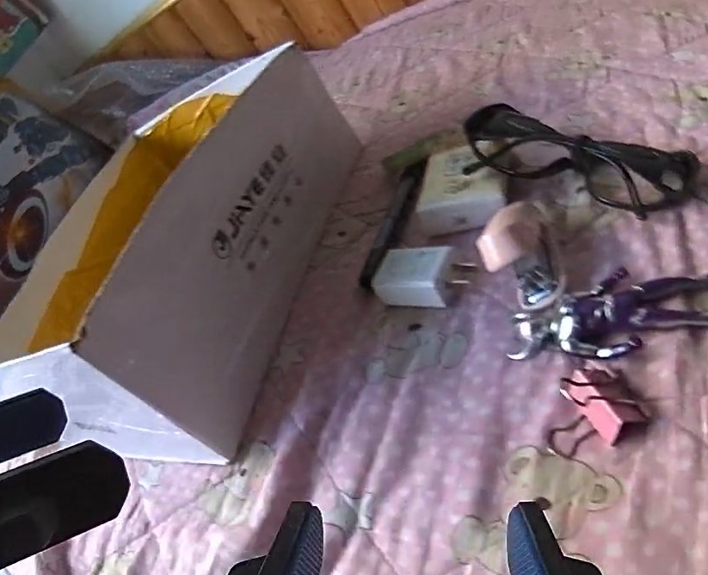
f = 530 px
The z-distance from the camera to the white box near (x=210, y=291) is 30.1 cm.
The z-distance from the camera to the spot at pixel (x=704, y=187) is 24.7 cm.
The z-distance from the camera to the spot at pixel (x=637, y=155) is 25.7 cm.
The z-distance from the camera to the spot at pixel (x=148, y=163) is 53.5 cm.
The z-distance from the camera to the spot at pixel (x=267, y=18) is 79.2 cm.
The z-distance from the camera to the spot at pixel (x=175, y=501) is 29.9 cm.
